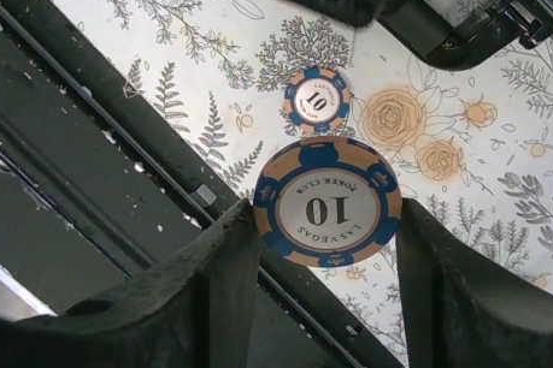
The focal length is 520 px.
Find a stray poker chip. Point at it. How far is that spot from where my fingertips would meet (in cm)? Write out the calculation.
Where the fingertips would meet: at (327, 205), depth ≈ 14.9 cm
Stray poker chip: at (327, 201), depth ≈ 13.7 cm
Ahead = object depth - fingertip depth = 13.7 - 14.9 = -1.2 cm
Right of the fingertips ≈ 0.0 cm
Down from the fingertips ≈ -0.3 cm
Distance = √(ahead² + right² + down²) = √((-1.2)² + 0.0² + (-0.3)²) = 1.2 cm
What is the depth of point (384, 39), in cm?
31.3
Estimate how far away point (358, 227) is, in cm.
13.8
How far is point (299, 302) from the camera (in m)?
0.07
